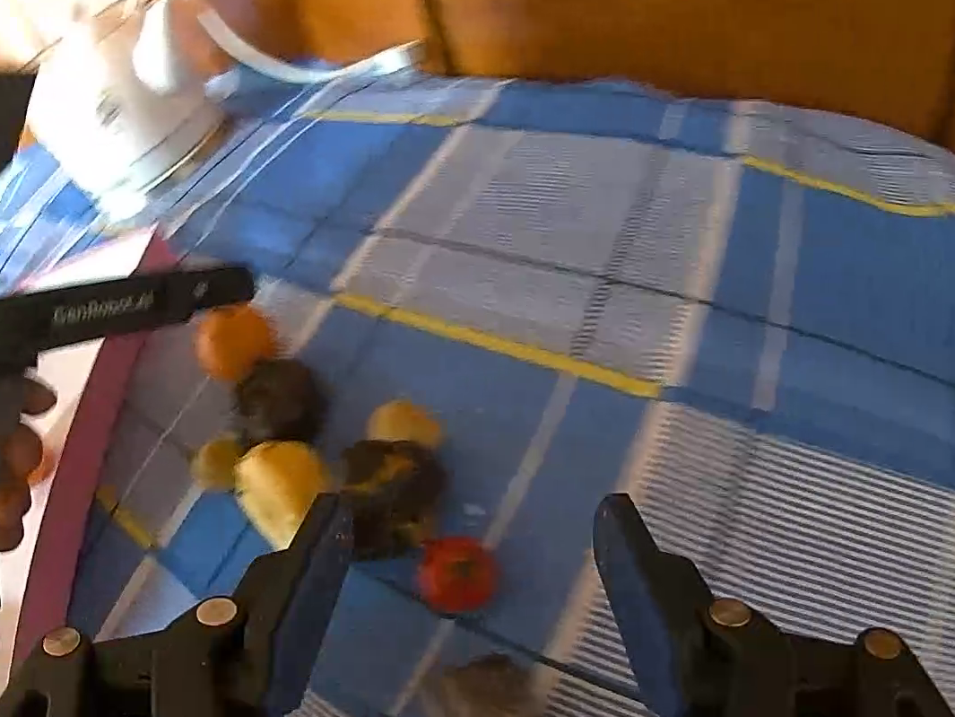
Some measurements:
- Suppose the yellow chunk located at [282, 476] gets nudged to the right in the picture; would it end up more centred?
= yes
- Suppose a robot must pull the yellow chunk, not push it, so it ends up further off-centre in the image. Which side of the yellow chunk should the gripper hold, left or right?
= left
